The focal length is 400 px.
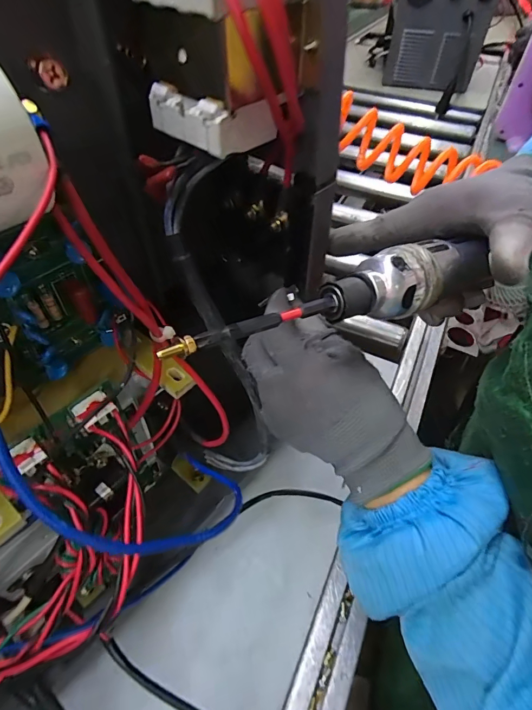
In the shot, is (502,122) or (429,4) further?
(429,4)

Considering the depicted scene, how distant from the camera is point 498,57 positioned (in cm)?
153.3

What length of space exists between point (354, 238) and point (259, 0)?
0.141 metres

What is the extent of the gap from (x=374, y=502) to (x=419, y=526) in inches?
1.21

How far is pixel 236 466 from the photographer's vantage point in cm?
33.0

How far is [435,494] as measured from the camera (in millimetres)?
229

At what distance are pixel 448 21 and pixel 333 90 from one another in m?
1.332

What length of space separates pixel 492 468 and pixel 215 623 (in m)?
0.255

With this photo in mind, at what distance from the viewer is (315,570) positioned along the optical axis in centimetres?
36.1

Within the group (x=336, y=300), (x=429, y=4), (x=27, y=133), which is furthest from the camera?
(x=429, y=4)

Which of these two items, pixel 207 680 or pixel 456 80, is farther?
pixel 456 80

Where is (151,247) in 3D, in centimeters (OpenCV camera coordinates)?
(-8.5, -8.0, 29.6)

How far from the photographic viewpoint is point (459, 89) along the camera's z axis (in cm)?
124.0

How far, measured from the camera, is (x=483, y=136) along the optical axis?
41.63 inches

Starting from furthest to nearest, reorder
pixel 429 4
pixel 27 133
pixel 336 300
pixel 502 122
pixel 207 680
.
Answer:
pixel 429 4 > pixel 502 122 > pixel 207 680 > pixel 336 300 > pixel 27 133

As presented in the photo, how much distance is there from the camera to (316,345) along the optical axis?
0.244 metres

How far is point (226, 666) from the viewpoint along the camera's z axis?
312 mm

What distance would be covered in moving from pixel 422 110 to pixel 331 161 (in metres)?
1.276

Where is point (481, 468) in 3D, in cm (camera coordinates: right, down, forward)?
(13.0, 6.8, 23.9)

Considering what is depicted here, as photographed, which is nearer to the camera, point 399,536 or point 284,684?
point 399,536

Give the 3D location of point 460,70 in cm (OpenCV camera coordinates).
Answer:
(59.1, -86.5, 120.9)

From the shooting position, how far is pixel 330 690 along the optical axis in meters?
0.308

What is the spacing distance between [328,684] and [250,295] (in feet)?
1.040
